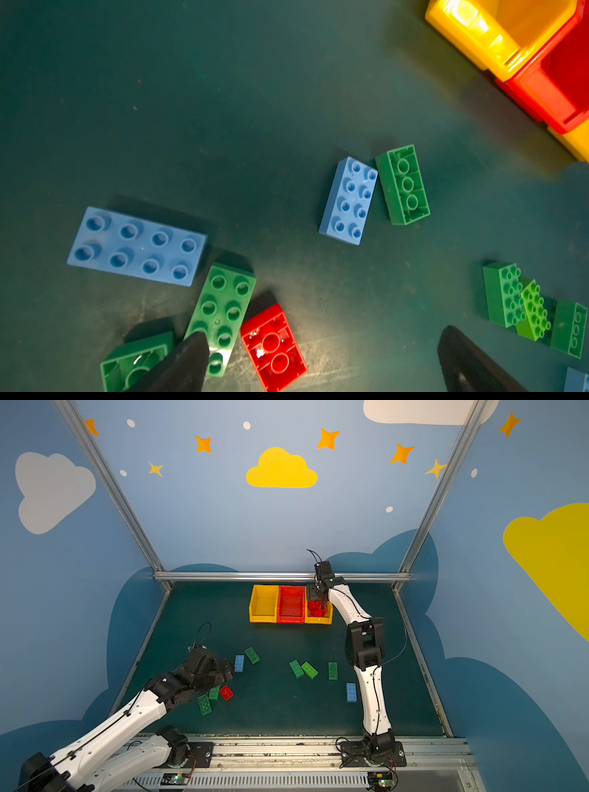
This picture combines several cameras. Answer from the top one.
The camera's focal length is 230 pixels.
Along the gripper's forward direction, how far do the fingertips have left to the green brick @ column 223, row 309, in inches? 1.9 in
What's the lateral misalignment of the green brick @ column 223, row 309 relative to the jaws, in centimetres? left by 6.4 cm
